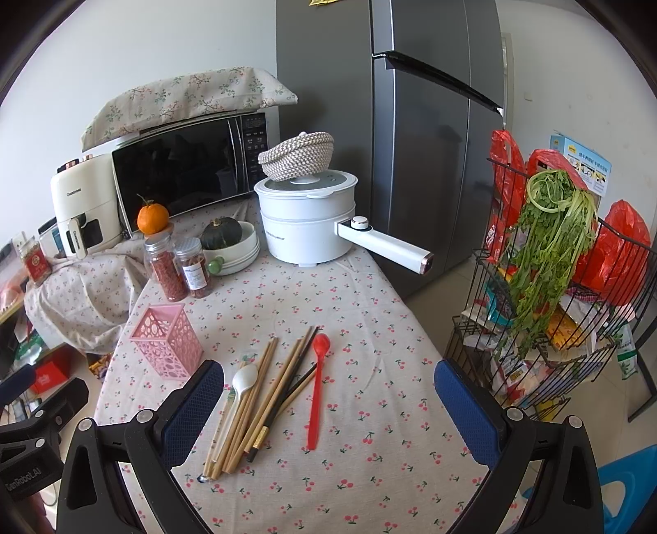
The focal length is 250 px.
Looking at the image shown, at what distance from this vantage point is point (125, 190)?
1.504 ft

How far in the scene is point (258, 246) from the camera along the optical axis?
589mm

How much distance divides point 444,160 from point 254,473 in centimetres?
87.5

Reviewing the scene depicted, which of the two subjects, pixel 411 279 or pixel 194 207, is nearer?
pixel 194 207

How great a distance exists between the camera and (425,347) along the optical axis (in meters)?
0.380

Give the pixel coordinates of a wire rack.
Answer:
(567, 312)

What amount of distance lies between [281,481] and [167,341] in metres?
0.224

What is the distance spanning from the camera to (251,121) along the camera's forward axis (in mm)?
571

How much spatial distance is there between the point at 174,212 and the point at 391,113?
2.030ft

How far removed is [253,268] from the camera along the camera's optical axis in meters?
0.580

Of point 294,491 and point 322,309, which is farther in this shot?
point 322,309

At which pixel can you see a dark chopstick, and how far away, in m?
(282, 397), 0.315 m

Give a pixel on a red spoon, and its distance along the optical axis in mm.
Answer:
(317, 390), 326 mm

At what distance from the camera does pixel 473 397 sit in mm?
73

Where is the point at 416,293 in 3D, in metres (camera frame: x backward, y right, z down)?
(-0.957, 0.340, 0.018)

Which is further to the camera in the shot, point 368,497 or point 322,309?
point 322,309

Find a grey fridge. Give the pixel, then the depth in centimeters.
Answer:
(431, 135), 57.6 centimeters

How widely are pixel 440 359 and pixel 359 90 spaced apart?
65.1cm

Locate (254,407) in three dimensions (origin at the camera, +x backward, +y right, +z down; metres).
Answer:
(-0.306, -0.103, 0.161)

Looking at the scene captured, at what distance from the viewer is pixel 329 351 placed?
388 mm

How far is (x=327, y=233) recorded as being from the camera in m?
0.526
